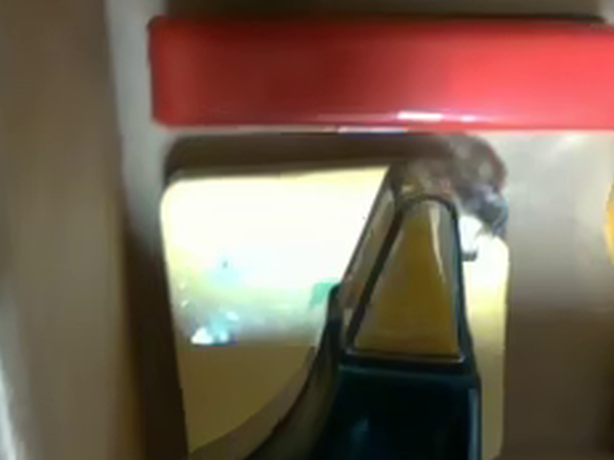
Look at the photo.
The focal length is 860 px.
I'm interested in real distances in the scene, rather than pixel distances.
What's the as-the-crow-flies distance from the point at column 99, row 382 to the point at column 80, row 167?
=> approx. 4.2 centimeters
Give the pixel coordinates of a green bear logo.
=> I don't see any green bear logo in this image.
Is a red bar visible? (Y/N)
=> Y
